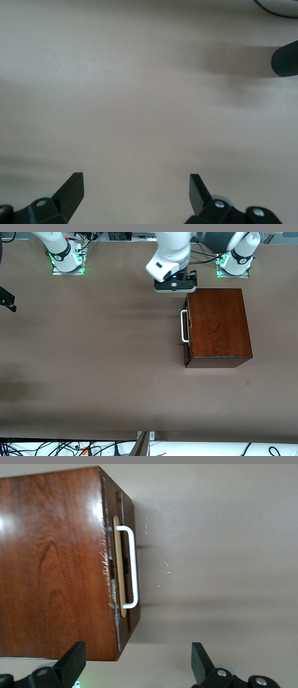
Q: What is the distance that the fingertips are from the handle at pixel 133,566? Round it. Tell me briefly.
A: Approximately 8 inches.
